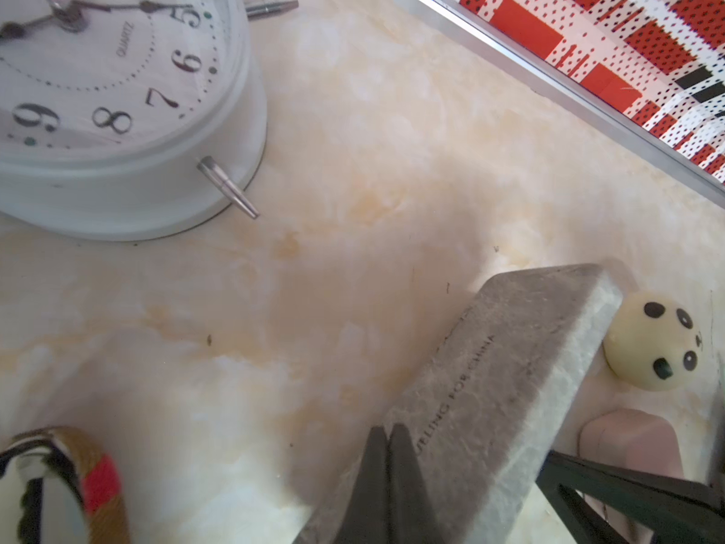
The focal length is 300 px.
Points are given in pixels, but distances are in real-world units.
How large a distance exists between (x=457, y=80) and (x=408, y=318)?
0.158 m

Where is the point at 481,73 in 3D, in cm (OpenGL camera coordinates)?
(8.7, 13.5, -21.4)

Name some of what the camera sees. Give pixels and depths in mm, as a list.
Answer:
- white alarm clock [89, 118]: 100 mm
- panda bun toy [653, 343]: 195 mm

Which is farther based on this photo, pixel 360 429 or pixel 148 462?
pixel 360 429

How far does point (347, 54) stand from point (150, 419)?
0.198 meters

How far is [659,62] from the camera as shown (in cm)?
26.0

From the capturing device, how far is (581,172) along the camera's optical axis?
0.239 metres

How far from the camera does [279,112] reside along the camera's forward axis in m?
0.163

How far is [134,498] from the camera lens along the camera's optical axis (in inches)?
5.00

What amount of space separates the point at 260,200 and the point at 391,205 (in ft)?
0.234

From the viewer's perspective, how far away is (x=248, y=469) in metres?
0.140

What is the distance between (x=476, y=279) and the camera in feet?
0.631

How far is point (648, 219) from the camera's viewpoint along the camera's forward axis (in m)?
0.264

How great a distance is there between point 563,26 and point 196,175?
1.038 ft

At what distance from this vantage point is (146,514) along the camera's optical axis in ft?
0.418

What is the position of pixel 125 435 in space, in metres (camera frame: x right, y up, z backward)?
(-0.092, -0.060, -0.128)

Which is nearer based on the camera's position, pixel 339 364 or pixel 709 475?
pixel 339 364

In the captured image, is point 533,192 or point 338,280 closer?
point 338,280
